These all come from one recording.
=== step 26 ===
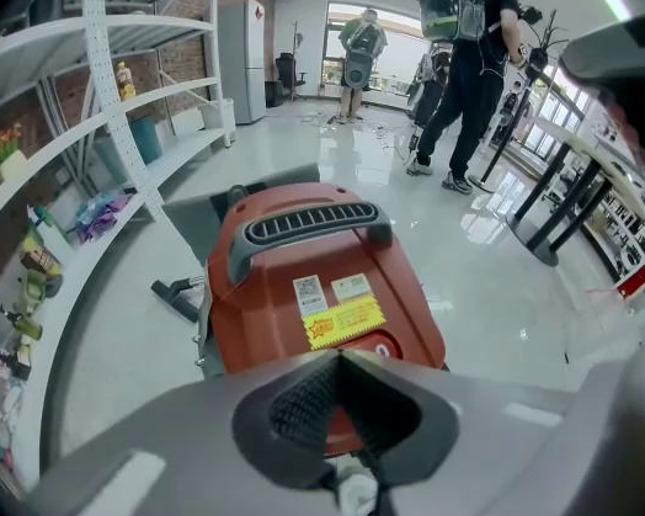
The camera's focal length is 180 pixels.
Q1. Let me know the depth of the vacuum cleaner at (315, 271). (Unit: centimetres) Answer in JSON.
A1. {"value_cm": 14.3}

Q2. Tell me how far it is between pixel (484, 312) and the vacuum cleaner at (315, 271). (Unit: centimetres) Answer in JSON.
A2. {"value_cm": 76.2}

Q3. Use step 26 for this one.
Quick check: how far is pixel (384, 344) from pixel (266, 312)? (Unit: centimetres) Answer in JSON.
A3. {"value_cm": 8.4}

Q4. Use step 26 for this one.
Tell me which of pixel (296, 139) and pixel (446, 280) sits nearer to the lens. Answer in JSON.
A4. {"value": "pixel (446, 280)"}

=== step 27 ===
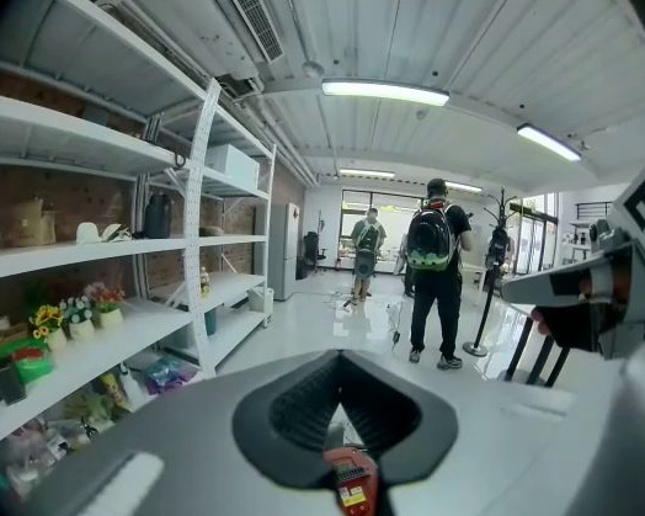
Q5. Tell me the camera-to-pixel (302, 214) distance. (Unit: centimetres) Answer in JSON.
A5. {"value_cm": 518.7}

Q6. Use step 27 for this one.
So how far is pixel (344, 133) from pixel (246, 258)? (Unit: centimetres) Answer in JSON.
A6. {"value_cm": 251.0}

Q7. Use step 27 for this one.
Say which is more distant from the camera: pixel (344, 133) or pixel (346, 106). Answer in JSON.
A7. {"value": "pixel (344, 133)"}

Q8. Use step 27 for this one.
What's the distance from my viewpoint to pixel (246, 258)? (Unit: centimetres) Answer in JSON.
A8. {"value_cm": 258.5}

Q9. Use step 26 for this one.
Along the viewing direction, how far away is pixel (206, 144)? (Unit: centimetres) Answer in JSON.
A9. {"value_cm": 109.6}

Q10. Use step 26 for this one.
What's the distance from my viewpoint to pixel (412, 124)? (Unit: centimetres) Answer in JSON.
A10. {"value_cm": 254.9}

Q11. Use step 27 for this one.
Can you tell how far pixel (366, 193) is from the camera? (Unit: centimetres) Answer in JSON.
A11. {"value_cm": 482.4}

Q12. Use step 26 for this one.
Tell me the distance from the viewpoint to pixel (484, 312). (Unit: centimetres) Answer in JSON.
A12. {"value_cm": 54.2}

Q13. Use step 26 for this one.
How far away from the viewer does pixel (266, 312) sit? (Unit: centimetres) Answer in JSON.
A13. {"value_cm": 12.5}

